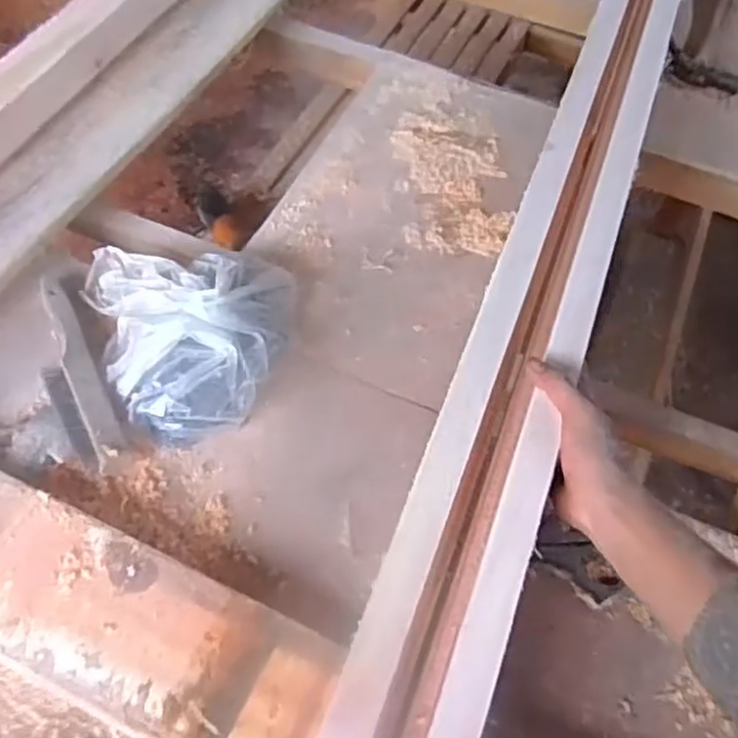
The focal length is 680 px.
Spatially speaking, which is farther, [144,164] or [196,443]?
[144,164]

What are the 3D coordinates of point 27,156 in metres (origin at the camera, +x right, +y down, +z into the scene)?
(-0.397, -0.247, 0.797)

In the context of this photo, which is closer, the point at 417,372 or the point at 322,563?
the point at 322,563

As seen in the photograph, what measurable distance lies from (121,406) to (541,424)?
1.277 feet

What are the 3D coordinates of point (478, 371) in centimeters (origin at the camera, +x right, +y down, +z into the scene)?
(9.4, 0.2, 58.4)

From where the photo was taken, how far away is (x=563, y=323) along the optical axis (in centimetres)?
61.8

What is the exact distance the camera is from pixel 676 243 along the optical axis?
1.871m

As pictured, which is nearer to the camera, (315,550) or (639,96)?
(315,550)

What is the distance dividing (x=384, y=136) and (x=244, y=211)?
0.472 meters

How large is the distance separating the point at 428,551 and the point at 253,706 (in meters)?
0.181

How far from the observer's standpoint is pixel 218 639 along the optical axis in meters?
0.543

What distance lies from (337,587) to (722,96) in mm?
928

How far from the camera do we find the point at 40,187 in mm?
779

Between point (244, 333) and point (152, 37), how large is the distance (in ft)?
1.632

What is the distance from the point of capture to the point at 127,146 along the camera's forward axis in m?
0.829

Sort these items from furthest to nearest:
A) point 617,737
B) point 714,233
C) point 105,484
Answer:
1. point 714,233
2. point 105,484
3. point 617,737

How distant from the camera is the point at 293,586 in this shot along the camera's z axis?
1.973 feet

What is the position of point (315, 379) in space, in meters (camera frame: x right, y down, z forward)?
(-0.055, 0.011, 0.713)

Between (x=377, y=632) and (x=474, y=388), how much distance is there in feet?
0.696

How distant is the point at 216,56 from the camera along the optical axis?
929mm

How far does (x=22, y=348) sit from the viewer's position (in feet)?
2.317

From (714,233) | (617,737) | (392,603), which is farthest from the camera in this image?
(714,233)

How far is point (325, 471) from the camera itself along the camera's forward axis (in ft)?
2.162
